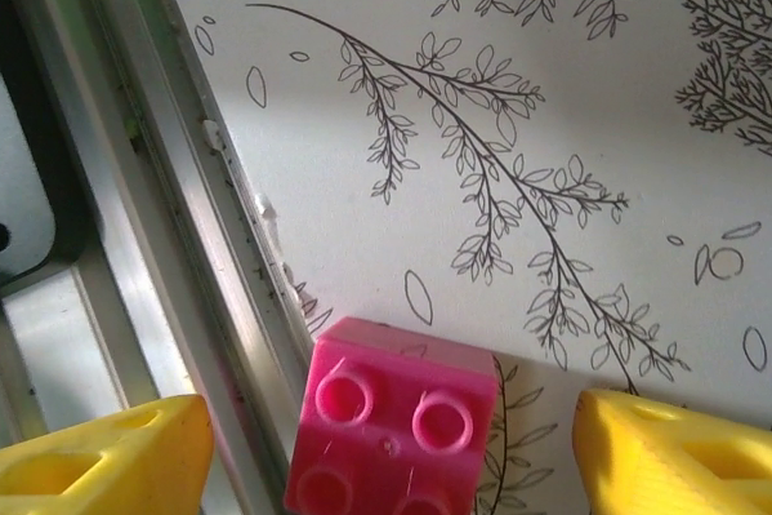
For the jaws to reach the rail at (190, 291), they need to travel 4.5 cm left, 1.1 cm up and 2.6 cm forward.
From the end effector fingertips to the stray pink brick at (396, 439) it is 1.1 cm.
